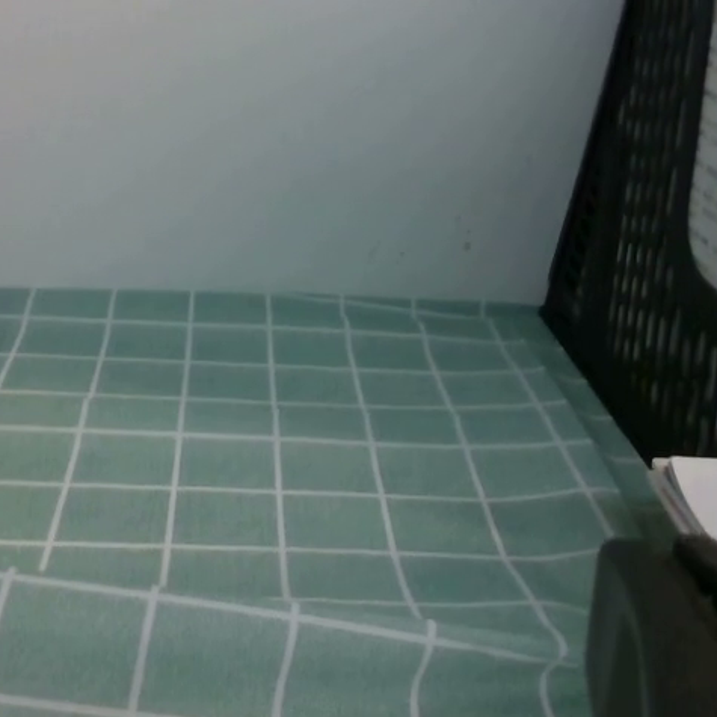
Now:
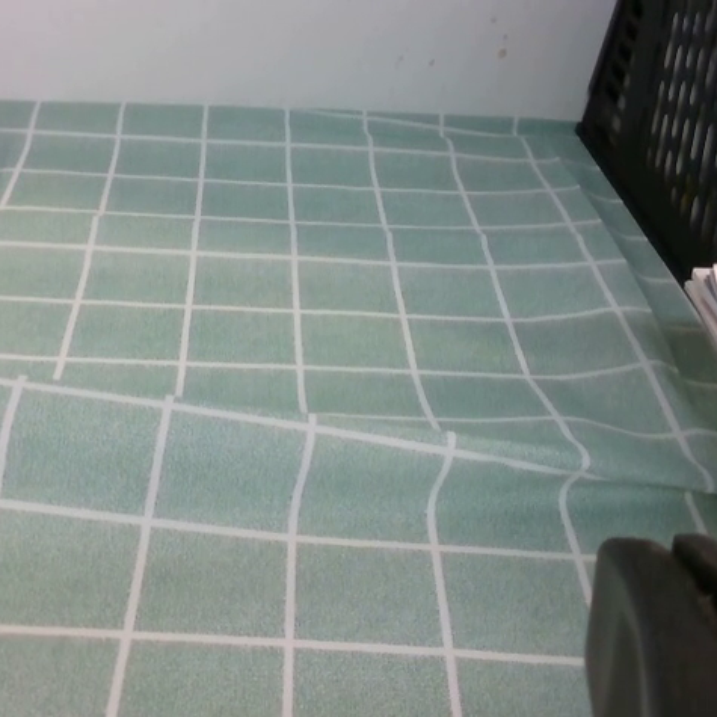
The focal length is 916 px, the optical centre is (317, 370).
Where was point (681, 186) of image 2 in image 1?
[639, 371]
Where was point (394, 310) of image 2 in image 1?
[373, 490]
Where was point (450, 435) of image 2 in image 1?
[430, 623]
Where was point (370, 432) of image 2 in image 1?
[352, 620]
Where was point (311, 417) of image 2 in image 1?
[294, 606]
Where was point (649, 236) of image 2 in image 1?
[613, 416]
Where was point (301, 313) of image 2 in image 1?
[283, 494]
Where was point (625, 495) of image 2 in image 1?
hidden
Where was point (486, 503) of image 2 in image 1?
[467, 692]
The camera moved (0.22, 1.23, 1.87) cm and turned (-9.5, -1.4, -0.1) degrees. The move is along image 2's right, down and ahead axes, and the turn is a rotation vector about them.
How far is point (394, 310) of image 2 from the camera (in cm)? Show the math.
Match in image 1: (373, 490)
Lens distortion: small
Corrected for the turn = (373, 490) rotated by (9.5, 1.4, 0.1) degrees = (395, 338)
Shift in y = 338 − 310 = 28 px
Pixels from centre = 338 − 370 = -32 px
Depth = (focal length × move down − pixels from centre × move ahead) / shift = (916 × 1.23 − (-32) × 1.87) / 28 = (1126.68 − (-59.84)) / 28 = 1186.52 / 28 = 42.4 cm
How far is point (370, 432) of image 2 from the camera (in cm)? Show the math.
Match in image 1: (352, 620)
Lens distortion: small
Corrected for the turn = (352, 620) rotated by (9.5, 1.4, 0.1) degrees = (373, 463)
Shift in y = 463 − 432 = 31 px
Pixels from centre = 463 − 370 = 93 px
Depth = (focal length × move down − pixels from centre × move ahead) / shift = (916 × 1.23 − 93 × 1.87) / 31 = (1126.68 − 173.91) / 31 = 952.77 / 31 = 30.7 cm
